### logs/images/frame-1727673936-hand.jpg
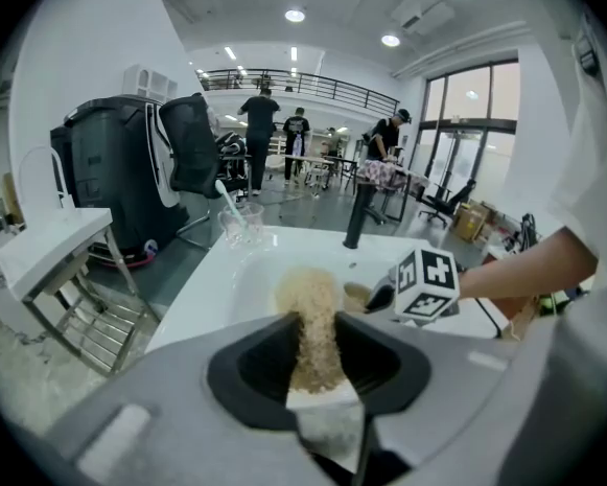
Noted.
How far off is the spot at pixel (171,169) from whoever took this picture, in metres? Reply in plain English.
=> The spot at pixel (171,169) sits about 0.94 m away.
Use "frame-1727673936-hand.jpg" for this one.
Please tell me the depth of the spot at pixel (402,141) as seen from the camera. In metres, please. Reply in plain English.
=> It's roughly 4.41 m from the lens.
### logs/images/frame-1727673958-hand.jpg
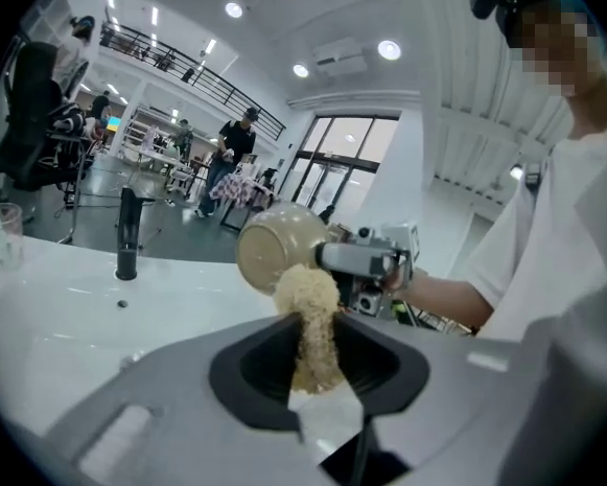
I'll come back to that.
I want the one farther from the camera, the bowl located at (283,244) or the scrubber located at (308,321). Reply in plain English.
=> I think the bowl.
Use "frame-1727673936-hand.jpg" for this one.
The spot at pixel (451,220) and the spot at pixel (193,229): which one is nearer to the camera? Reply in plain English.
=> It looks like the spot at pixel (193,229) is nearer.
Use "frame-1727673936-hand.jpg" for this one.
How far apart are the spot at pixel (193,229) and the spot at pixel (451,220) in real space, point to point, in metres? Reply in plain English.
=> Around 4.74 m, point to point.
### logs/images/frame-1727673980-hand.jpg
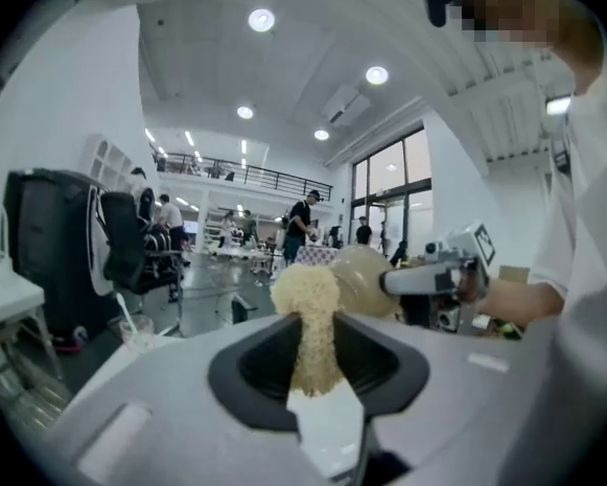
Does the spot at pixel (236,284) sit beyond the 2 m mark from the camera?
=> yes
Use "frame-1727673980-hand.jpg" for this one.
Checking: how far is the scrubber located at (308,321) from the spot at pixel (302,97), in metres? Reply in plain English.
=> They're about 6.37 m apart.
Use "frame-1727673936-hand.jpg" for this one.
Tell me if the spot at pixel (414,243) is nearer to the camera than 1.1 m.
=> yes
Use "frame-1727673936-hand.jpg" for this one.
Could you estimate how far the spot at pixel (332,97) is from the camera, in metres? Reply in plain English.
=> Maybe 4.24 m.
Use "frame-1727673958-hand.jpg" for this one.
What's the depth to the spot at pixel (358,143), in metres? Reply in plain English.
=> Roughly 4.08 m.
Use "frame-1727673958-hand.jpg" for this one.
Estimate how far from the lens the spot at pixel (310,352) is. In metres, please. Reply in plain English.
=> About 0.10 m from the camera.
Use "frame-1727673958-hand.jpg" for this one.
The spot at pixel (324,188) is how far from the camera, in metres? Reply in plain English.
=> 4.76 m, roughly.
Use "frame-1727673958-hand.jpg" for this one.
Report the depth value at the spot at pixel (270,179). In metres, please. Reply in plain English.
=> Depth: 5.39 m.
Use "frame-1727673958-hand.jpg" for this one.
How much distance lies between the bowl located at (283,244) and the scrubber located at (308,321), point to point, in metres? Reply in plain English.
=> Approximately 0.07 m.
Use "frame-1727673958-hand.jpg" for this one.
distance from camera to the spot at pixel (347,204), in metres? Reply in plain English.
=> I'd say 4.23 m.
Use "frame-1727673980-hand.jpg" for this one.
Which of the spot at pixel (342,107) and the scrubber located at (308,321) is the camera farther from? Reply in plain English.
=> the spot at pixel (342,107)
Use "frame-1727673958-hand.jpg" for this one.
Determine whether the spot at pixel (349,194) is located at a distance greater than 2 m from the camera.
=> yes
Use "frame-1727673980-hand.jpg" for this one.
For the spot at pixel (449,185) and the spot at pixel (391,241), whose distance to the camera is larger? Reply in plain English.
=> The spot at pixel (391,241) is more distant.
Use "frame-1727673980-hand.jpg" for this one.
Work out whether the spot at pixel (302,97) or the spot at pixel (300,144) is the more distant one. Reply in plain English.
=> Looks like the spot at pixel (300,144).
